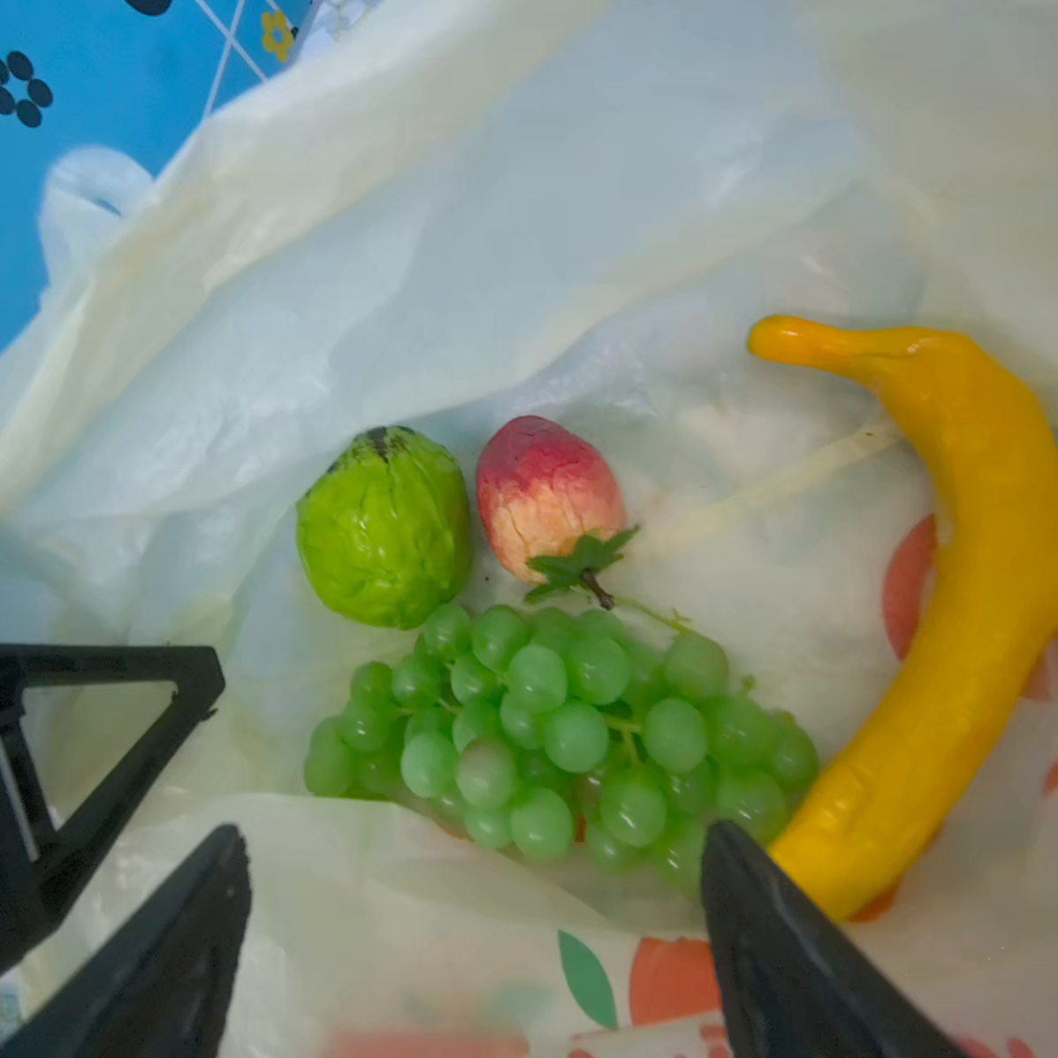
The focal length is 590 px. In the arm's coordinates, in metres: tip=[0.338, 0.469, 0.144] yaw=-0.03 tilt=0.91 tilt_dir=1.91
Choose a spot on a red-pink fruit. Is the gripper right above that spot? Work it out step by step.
Red-pink fruit: pixel (546, 497)
Going straight down, the gripper lands at: (593, 813)
Error right in the picture ≈ -0.006 m
Error up in the picture ≈ 0.092 m
Picture right, in the arm's axes = (cos(yaw), sin(yaw)) = (cos(-0.03), sin(-0.03)) = (1.000, -0.030)
Picture up, in the arm's axes = (-sin(yaw), cos(yaw)) = (0.030, 1.000)
Move = error right × picture right + error up × picture up = -0.006 × (1.000, -0.030) + 0.092 × (0.030, 1.000) = (-0.003, 0.092) m
Goal = tip + move = (0.338, 0.469) + (-0.003, 0.092) = (0.335, 0.561) m
Distance to move = √((-0.003)² + 0.092²) = 0.092 m
Lined up (within 0.02 m)? 0.092 ≥ 0.02, so no
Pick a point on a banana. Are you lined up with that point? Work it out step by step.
Banana: pixel (955, 597)
Going straight down, the gripper lands at: (593, 813)
Error right in the picture ≈ 0.101 m
Error up in the picture ≈ 0.054 m
Picture right, in the arm's axes = (cos(yaw), sin(yaw)) = (cos(-0.03), sin(-0.03)) = (1.000, -0.030)
Picture up, in the arm's axes = (-sin(yaw), cos(yaw)) = (0.030, 1.000)
Move = error right × picture right + error up × picture up = 0.101 × (1.000, -0.030) + 0.054 × (0.030, 1.000) = (0.103, 0.051) m
Goal = tip + move = (0.338, 0.469) + (0.103, 0.051) = (0.441, 0.520) m
Distance to move = √(0.103² + 0.051²) = 0.115 m
Lined up (within 0.02 m)? 0.115 ≥ 0.02, so no
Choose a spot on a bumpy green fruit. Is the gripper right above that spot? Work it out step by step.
Bumpy green fruit: pixel (380, 528)
Going straight down, the gripper lands at: (593, 813)
Error right in the picture ≈ -0.064 m
Error up in the picture ≈ 0.085 m
Picture right, in the arm's axes = (cos(yaw), sin(yaw)) = (cos(-0.03), sin(-0.03)) = (1.000, -0.030)
Picture up, in the arm's axes = (-sin(yaw), cos(yaw)) = (0.030, 1.000)
Move = error right × picture right + error up × picture up = -0.064 × (1.000, -0.030) + 0.085 × (0.030, 1.000) = (-0.061, 0.087) m
Goal = tip + move = (0.338, 0.469) + (-0.061, 0.087) = (0.277, 0.556) m
Distance to move = √((-0.061)² + 0.087²) = 0.106 m
Lined up (within 0.02 m)? 0.106 ≥ 0.02, so no
